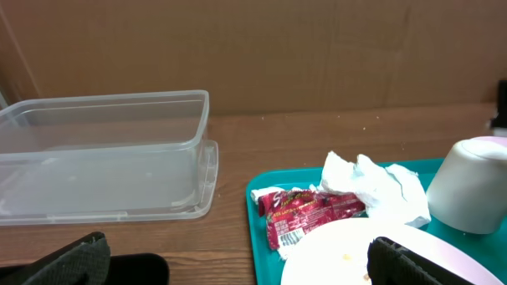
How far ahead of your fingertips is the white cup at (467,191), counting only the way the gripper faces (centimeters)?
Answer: 16.4
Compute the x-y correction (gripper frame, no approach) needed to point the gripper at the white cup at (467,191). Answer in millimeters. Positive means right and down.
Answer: 238, 90
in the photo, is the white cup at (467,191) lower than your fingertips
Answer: no
